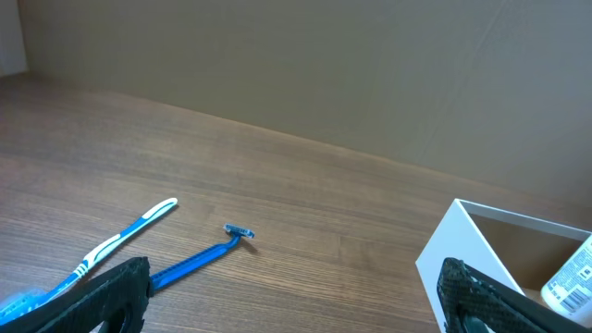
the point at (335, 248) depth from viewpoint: 368 millimeters
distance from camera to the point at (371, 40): 533 millimeters
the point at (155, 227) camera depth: 327 millimeters
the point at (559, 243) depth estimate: 347 millimeters
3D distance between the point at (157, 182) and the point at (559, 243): 497 millimeters
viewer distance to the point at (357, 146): 637 millimeters
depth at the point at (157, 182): 393 millimeters
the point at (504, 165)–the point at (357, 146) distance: 319 millimeters
